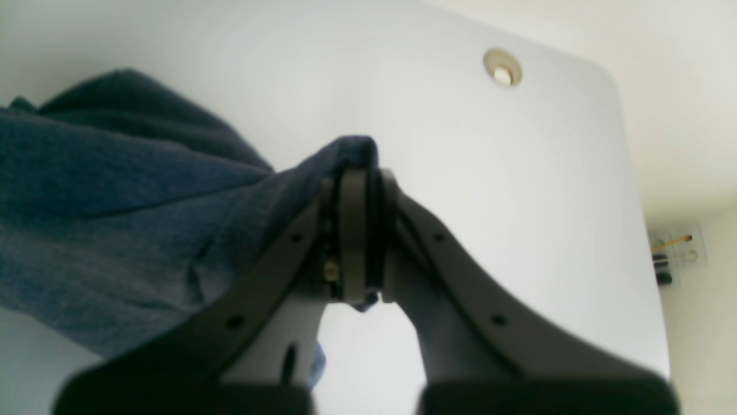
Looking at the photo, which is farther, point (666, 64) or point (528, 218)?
point (666, 64)

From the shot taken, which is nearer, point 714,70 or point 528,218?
point 528,218

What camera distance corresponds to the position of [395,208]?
95mm

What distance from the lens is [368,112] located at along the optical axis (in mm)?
388

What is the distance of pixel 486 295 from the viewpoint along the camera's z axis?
0.064m

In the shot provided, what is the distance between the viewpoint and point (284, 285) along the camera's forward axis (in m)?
0.068

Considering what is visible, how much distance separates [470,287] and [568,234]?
16.82 inches

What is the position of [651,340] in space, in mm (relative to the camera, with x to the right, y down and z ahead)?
(364, 171, 402)

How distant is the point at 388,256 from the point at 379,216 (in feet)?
0.041

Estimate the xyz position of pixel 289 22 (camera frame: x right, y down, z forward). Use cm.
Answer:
(-10.2, -23.6, 40.1)

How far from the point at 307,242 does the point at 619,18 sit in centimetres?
69.5

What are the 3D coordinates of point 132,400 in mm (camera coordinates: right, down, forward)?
(-29, 24, 38)

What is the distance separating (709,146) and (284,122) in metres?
0.983

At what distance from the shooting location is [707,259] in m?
1.049

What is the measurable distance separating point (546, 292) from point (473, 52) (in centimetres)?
36.2

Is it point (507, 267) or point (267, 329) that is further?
point (507, 267)

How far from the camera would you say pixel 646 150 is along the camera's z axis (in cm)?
78.0

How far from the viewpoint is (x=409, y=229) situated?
0.088 meters

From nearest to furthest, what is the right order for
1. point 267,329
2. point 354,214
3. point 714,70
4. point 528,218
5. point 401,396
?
point 267,329
point 354,214
point 401,396
point 528,218
point 714,70

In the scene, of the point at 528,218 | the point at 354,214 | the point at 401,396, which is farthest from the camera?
the point at 528,218

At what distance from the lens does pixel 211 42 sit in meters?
0.358

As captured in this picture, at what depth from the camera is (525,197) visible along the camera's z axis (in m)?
0.417

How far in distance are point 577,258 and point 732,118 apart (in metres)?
0.614
